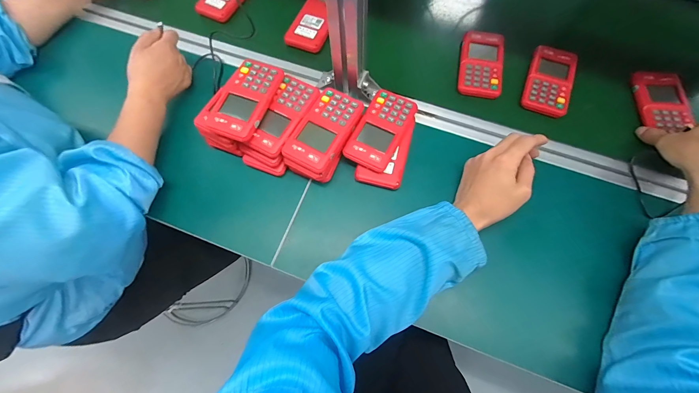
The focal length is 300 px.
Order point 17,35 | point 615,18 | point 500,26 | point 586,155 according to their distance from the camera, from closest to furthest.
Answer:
point 586,155
point 17,35
point 615,18
point 500,26

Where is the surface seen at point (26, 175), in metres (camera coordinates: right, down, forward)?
(-0.328, -0.021, 0.308)

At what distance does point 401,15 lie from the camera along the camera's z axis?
87.0 cm

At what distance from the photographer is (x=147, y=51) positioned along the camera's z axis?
1.477ft

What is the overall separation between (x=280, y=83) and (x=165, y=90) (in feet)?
0.59

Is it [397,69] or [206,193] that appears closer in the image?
[206,193]

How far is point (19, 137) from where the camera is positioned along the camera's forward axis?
36.7cm

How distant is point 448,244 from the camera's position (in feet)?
1.20

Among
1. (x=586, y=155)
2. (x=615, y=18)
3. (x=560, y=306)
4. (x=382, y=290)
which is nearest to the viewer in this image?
(x=382, y=290)

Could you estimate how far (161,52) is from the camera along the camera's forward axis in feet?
1.49

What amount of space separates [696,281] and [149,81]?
0.71 metres

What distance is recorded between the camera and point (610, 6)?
0.68 metres

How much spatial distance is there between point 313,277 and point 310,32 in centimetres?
42.6

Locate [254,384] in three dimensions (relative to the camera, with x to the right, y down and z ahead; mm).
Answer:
(-80, 158, 254)

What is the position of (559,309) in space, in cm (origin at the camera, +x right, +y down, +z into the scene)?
(28.4, 15.3, 41.1)

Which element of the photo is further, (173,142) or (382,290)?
(173,142)

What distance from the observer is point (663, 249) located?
0.36m

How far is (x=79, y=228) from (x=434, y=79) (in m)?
0.97

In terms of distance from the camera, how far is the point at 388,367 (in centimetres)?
49.2

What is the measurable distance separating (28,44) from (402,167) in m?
0.68

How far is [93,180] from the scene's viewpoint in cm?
36.8

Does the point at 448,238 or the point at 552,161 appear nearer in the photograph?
the point at 448,238

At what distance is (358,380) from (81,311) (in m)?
0.46
